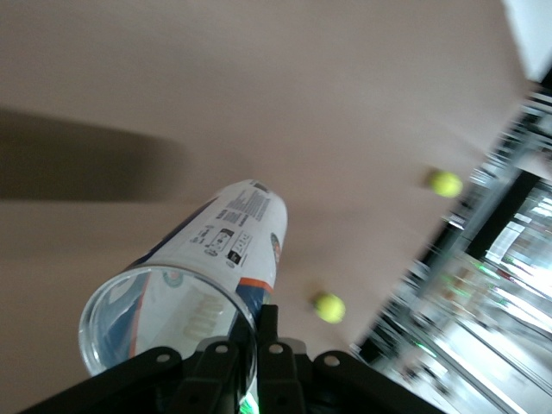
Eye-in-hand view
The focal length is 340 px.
Measured from the camera, the farther of the can at 221,260 and the surface at 95,401 is the can at 221,260.
Comparing how far the surface at 262,341 and the surface at 184,24 are from the camera, the farther is the surface at 184,24.
The surface at 163,308 is at a depth of 19 cm.
Along the camera's viewing axis, the surface at 237,398 is 12 cm out.
Measured from the camera, the surface at 25,336 is 37 cm away.
The can at 221,260 and the surface at 262,341 are 4 cm apart.
